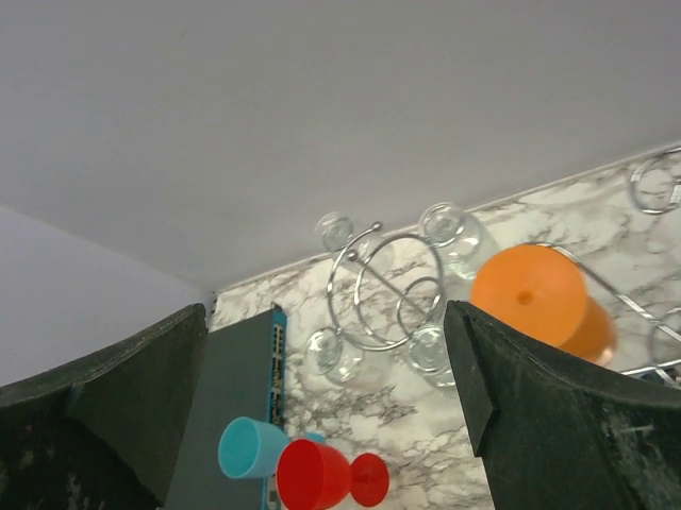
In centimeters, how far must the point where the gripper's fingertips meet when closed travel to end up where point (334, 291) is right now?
70.2

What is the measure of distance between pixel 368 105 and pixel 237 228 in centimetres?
40.5

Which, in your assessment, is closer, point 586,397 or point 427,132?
point 586,397

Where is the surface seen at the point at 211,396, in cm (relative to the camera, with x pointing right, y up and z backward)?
(-27.7, -29.0, -86.7)

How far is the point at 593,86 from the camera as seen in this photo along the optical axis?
52.8cm

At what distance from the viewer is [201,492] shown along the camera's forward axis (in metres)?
0.771

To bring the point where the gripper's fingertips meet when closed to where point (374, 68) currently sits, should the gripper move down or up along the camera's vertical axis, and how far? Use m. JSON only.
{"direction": "up", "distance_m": 0.258}

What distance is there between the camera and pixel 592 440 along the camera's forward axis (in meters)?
0.063

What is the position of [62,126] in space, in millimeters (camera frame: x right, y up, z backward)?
(-425, 198, -622)

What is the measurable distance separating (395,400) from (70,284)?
2.261 ft

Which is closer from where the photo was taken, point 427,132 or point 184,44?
point 184,44

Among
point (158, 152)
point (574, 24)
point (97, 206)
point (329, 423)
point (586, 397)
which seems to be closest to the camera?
point (586, 397)

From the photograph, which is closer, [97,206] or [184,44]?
[184,44]

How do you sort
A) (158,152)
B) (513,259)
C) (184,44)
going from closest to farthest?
(513,259)
(184,44)
(158,152)

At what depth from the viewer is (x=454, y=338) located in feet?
0.461

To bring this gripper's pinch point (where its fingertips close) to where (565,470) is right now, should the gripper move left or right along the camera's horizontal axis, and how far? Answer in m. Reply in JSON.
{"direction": "right", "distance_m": 0.044}

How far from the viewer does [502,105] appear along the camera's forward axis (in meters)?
0.561

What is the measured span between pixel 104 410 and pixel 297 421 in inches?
28.94

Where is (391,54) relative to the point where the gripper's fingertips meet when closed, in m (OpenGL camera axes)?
(0.063, 0.267, -0.356)

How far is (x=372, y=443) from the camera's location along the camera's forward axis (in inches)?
26.08

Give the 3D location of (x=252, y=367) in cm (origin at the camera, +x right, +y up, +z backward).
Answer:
(-18.2, -21.8, -83.1)

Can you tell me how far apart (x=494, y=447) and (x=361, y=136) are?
568 mm

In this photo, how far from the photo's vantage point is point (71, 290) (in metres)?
0.844

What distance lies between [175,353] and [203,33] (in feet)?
1.592

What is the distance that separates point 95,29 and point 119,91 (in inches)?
3.52

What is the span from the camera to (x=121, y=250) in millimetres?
939

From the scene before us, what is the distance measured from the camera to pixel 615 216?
0.593 metres
